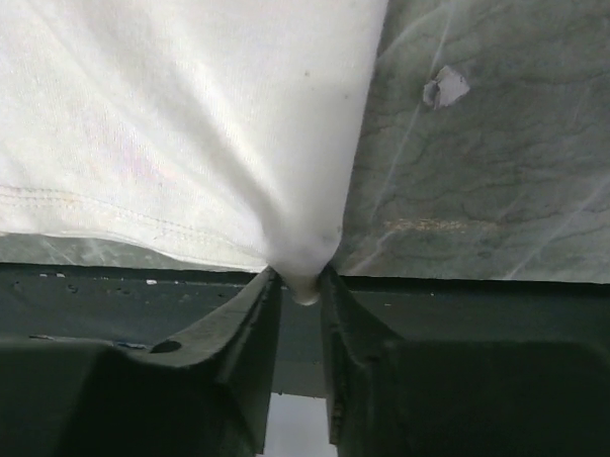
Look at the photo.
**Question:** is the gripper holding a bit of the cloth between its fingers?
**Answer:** Yes, the cloth is pinched between the two fingertips.

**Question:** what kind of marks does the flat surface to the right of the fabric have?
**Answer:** dark veins and pale streaks

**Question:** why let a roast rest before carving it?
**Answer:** Resting lets the juices settle back through the meat so less runs out when it's cut.

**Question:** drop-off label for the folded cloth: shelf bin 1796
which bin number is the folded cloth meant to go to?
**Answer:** The folded cloth goes to bin 1796.

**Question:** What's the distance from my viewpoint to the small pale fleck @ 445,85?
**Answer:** The camera sees the small pale fleck @ 445,85 at a depth of 86 mm.

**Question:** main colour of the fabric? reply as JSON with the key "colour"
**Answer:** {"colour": "white"}

